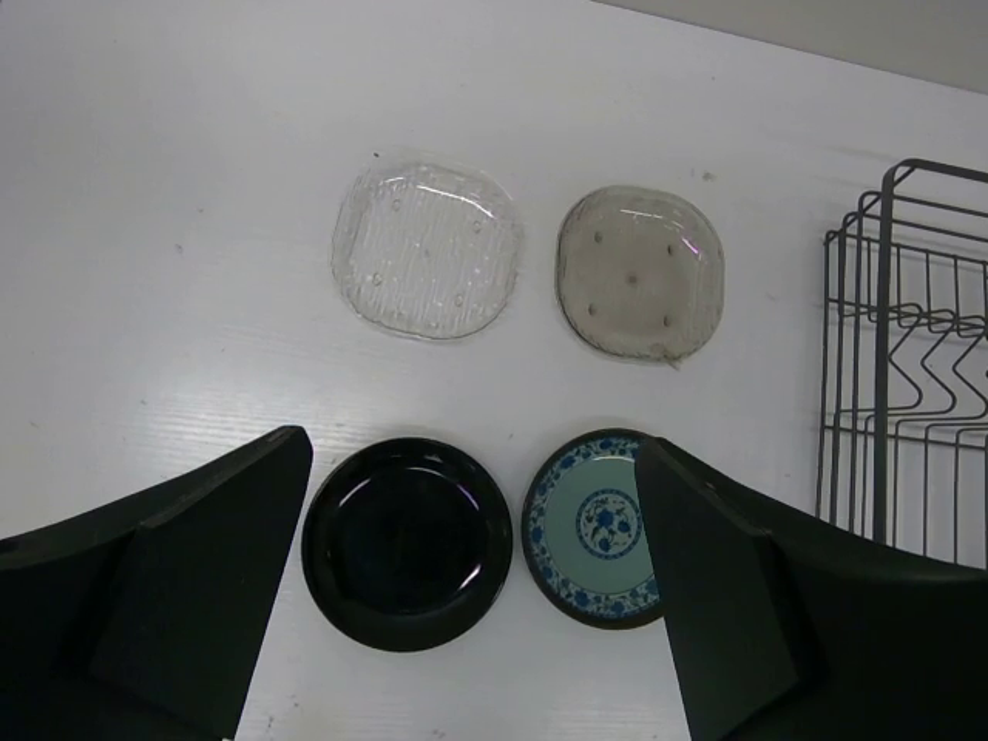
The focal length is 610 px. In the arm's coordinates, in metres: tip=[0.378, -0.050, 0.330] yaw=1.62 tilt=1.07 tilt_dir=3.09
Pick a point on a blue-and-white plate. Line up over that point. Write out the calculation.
Blue-and-white plate: pixel (584, 544)
Where the gripper would land: (407, 469)
Offset right in the image ~ 0.138 m
Offset up in the image ~ -0.055 m
Image right, in the arm's axes = (cos(yaw), sin(yaw)) = (cos(1.62), sin(1.62)) = (-0.049, 0.999)
Image up, in the arm's axes = (-sin(yaw), cos(yaw)) = (-0.999, -0.049)
Move = offset right * image right + offset up * image up = 0.138 * (-0.049, 0.999) + (-0.055) * (-0.999, -0.049) = (0.048, 0.141) m
Goal = tip + move = (0.378, -0.050) + (0.048, 0.141) = (0.426, 0.091) m
Length of the move = sqrt(0.048**2 + 0.141**2) = 0.149 m
Lined up to begin with (within 0.02 m)? 0.149 >= 0.02, so no
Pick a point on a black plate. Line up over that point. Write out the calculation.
Black plate: pixel (406, 536)
Where the gripper would land: (407, 469)
Offset right in the image ~ 0.002 m
Offset up in the image ~ -0.048 m
Image right, in the arm's axes = (cos(yaw), sin(yaw)) = (cos(1.62), sin(1.62)) = (-0.049, 0.999)
Image up, in the arm's axes = (-sin(yaw), cos(yaw)) = (-0.999, -0.049)
Move = offset right * image right + offset up * image up = 0.002 * (-0.049, 0.999) + (-0.048) * (-0.999, -0.049) = (0.048, 0.004) m
Goal = tip + move = (0.378, -0.050) + (0.048, 0.004) = (0.426, -0.046) m
Length of the move = sqrt(0.048**2 + 0.004**2) = 0.048 m
Lined up to begin with (within 0.02 m)? 0.048 >= 0.02, so no
